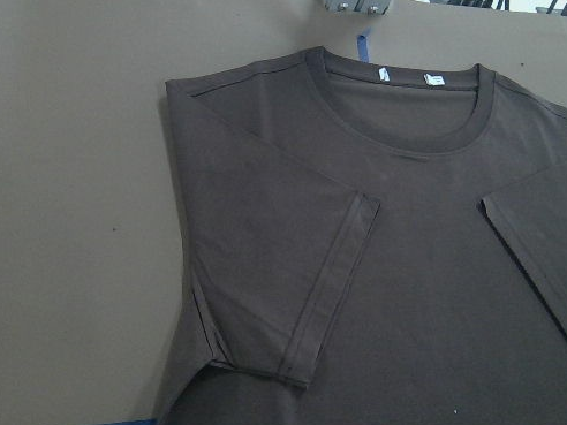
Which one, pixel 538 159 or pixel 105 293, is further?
pixel 538 159

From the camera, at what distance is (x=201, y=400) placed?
356mm

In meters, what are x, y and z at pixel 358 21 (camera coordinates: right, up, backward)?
(0.077, 0.194, -0.548)

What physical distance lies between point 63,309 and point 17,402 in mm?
64

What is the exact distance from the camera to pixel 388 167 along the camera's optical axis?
478 millimetres

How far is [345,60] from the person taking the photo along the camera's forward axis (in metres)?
0.521

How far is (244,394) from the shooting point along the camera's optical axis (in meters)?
0.365

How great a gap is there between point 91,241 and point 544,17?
1.825 ft

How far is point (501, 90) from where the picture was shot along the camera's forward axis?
1.801ft

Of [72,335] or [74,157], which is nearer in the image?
[72,335]

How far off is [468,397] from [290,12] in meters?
0.386

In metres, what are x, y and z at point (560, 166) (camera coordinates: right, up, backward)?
(0.271, 0.045, -0.523)

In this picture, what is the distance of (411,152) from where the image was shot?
0.491m

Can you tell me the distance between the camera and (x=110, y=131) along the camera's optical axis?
1.416ft

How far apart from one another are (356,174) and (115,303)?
22.5 cm

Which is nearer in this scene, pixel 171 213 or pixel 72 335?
pixel 72 335

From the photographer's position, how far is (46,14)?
1.533ft

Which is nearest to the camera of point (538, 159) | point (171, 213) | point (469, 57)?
point (171, 213)

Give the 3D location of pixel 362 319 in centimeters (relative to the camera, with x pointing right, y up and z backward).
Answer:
(6.0, -8.2, -40.8)

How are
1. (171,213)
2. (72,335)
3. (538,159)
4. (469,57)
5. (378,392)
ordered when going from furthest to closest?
1. (469,57)
2. (538,159)
3. (171,213)
4. (378,392)
5. (72,335)

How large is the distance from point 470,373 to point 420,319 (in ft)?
0.180

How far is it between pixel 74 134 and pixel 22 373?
184 mm

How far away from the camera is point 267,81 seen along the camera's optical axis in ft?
1.606
